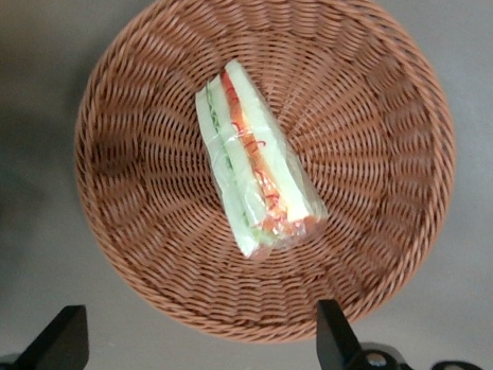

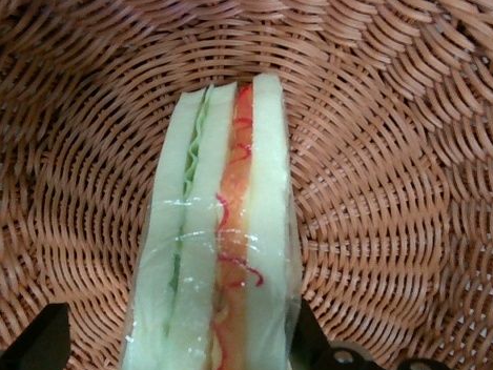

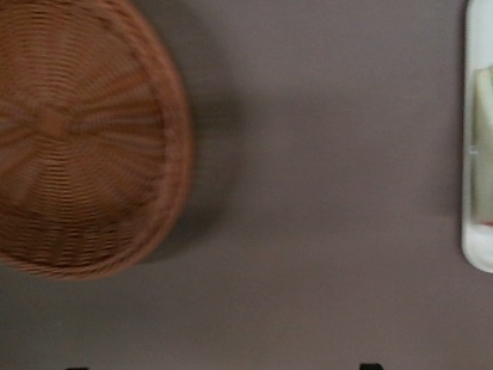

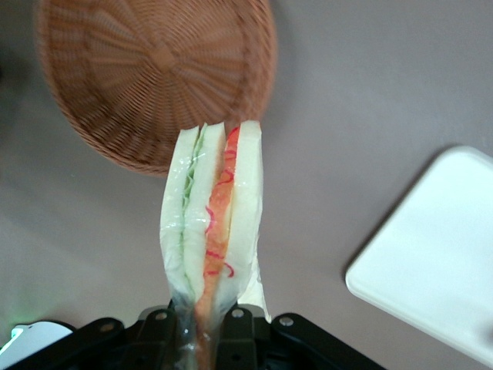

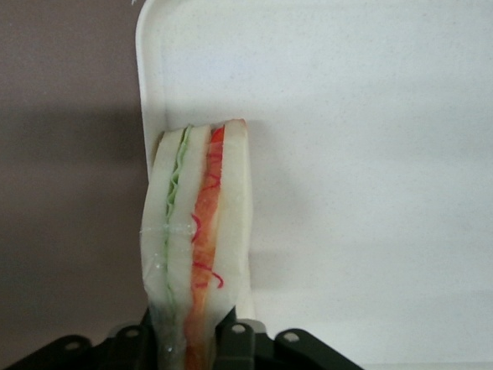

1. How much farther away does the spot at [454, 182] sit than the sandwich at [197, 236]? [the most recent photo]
About 7.1 centimeters
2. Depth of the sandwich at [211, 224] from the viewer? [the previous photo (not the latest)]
About 12.7 centimeters
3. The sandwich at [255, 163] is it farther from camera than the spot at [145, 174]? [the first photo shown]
Nope
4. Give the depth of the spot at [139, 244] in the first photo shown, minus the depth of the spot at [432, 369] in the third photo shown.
-10.9 centimeters
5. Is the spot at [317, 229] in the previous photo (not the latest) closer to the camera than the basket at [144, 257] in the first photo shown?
Nope
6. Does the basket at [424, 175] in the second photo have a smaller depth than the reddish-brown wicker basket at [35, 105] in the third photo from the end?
Yep
